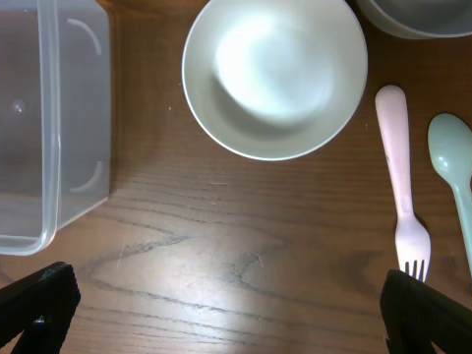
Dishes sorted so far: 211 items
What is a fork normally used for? A fork is normally used for picking up and eating food.
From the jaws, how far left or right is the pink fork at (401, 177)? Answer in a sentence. It's 0.14 meters right.
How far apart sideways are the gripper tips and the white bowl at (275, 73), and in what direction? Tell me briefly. 0.04 meters right, roughly.
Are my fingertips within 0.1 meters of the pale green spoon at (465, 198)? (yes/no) no
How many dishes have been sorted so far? So far, 211 items have been sorted.
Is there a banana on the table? No, there isn't.
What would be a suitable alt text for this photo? Pastel utensils, bowls and a clear plastic bin on a dark wooden table, seen from above.
